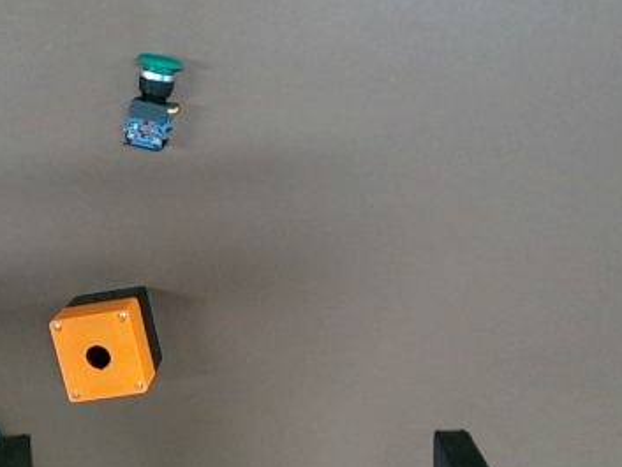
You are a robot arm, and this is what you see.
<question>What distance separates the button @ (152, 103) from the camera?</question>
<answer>about 22.4 inches</answer>
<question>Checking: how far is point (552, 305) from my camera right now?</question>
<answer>about 25.0 inches</answer>
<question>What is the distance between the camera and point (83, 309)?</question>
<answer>about 23.5 inches</answer>
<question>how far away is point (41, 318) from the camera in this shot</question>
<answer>about 25.5 inches</answer>
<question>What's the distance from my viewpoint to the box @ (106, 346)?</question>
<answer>about 23.1 inches</answer>
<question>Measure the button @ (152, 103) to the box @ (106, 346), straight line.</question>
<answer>about 8.4 inches</answer>
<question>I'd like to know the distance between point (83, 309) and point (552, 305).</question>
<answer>about 16.6 inches</answer>
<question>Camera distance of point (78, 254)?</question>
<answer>about 24.8 inches</answer>
